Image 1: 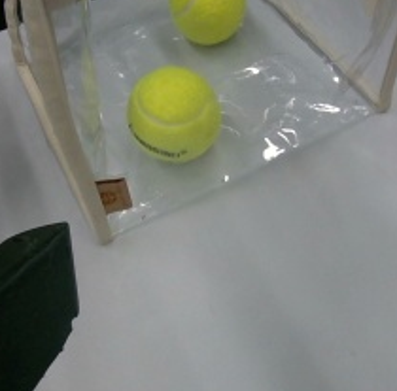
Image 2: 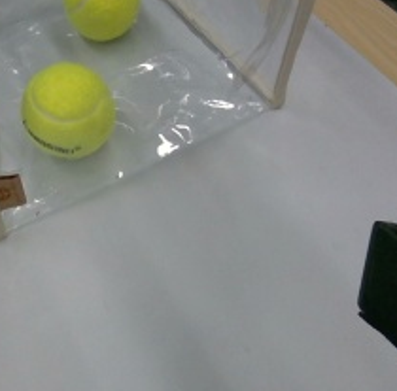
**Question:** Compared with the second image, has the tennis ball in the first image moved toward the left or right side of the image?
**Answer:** Right

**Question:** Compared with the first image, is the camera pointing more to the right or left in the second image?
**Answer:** Right

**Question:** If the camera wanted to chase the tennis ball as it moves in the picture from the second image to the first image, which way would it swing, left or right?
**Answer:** Right

